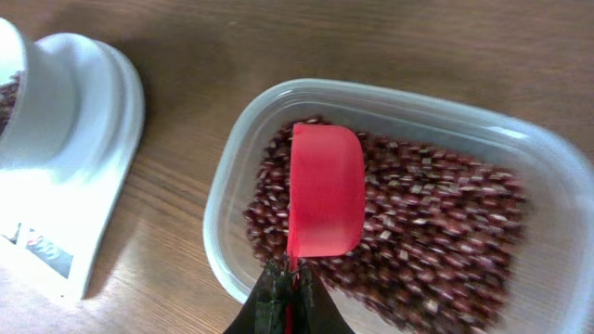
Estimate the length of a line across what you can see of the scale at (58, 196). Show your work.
True span ≈ 22.2 cm
Edges: (33, 286), (101, 42)
Span in the image = √((101 − 33)² + (286 − 42)²) = 253 px
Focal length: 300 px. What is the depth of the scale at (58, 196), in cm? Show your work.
Distance = focal length × true span ÷ span in the image = 300 × 22.2 ÷ 253 = 26.3 cm
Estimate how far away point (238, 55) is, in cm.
25.3
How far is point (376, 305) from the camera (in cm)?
15.2
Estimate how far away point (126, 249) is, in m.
0.257
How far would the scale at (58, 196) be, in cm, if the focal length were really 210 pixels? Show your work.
Distance = focal length × true span ÷ span in the image = 210 × 22.2 ÷ 253 = 18.4 cm
